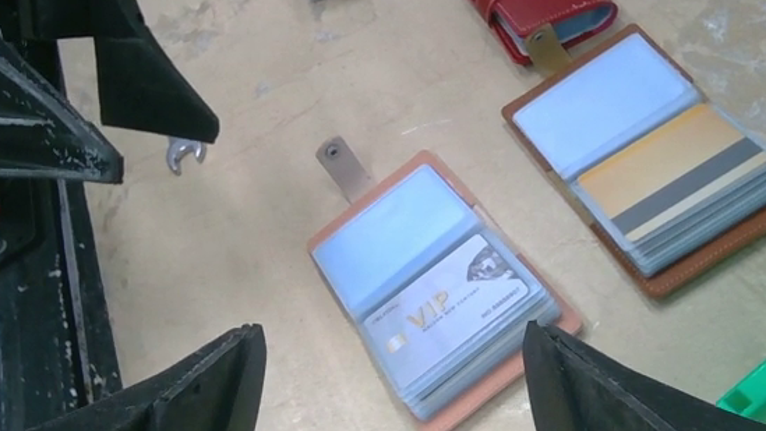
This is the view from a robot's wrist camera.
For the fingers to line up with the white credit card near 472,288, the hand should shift 4.0 centimetres to the right.
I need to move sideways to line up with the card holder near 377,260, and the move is 1.4 centimetres to the left.
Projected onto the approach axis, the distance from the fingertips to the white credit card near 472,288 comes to 11.4 centimetres.
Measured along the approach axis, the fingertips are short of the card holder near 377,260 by 15.1 centimetres.
